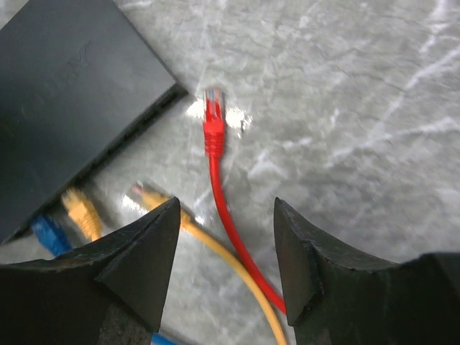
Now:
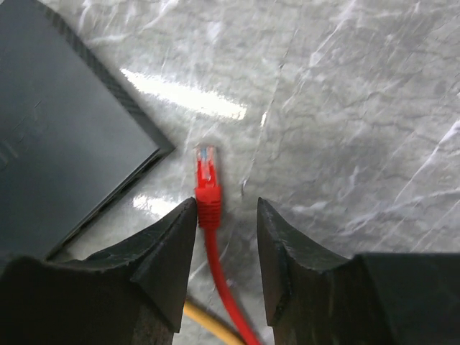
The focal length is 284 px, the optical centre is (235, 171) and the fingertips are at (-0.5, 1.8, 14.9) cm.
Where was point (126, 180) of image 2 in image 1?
[147, 111]
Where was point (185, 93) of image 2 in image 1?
[198, 48]
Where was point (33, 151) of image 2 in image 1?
[74, 84]
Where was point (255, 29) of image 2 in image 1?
out of view
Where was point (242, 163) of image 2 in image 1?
[243, 105]
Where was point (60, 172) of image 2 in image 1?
[94, 102]
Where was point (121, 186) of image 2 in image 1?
[143, 116]
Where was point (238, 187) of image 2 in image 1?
[239, 125]
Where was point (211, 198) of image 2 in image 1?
[216, 130]
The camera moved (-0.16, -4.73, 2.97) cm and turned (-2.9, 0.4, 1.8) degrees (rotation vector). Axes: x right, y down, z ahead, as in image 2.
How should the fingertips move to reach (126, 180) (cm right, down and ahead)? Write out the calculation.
Same point in image 1: (147, 111)
Lens distortion: small
Without the rotation = (147, 111) rotated by (2.9, -0.4, -1.8) degrees = (142, 99)
Disparity in y = 99 - 180 = -81 px
Pixels from centre = 99 - 171 = -72 px
Depth = (focal length * move down - pixels from centre * move ahead) / disparity = (284 * (-4.73) - (-72) * 2.97) / (-81) = (-1343.32 - (-213.84)) / (-81) = -1129.48 / (-81) = 13.9 cm
Right of the camera = (x - centre x) * depth / focal length = (126 - 235) * 13.9 / 284 = -5.3 cm
Down from the camera = (y - centre y) * depth / focal length = (180 - 171) * 13.9 / 284 = 0.4 cm
From the fingertips = (right, down, depth) - fingertips = (-5.3, 0.4, 13.9) - (-0.5, 1.8, 14.9) = (-4.8, -1.4, -1.0) cm
Between the fingers? maybe
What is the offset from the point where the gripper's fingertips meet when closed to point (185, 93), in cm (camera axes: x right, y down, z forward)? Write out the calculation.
Same point in image 1: (198, 48)
Lens distortion: small
Without the rotation = (198, 48) rotated by (2.9, -0.4, -1.8) degrees = (191, 32)
Disparity in y = 32 - 93 = -61 px
Pixels from centre = 32 - 171 = -139 px
Depth = (focal length * move down - pixels from centre * move ahead) / disparity = (284 * (-4.73) - (-139) * 2.97) / (-61) = (-1343.32 - (-412.83)) / (-61) = -930.49 / (-61) = 15.3 cm
Right of the camera = (x - centre x) * depth / focal length = (185 - 235) * 15.3 / 284 = -2.7 cm
Down from the camera = (y - centre y) * depth / focal length = (93 - 171) * 15.3 / 284 = -4.2 cm
From the fingertips = (right, down, depth) - fingertips = (-2.7, -4.2, 15.3) - (-0.5, 1.8, 14.9) = (-2.2, -6.0, 0.4) cm
Between the fingers? no
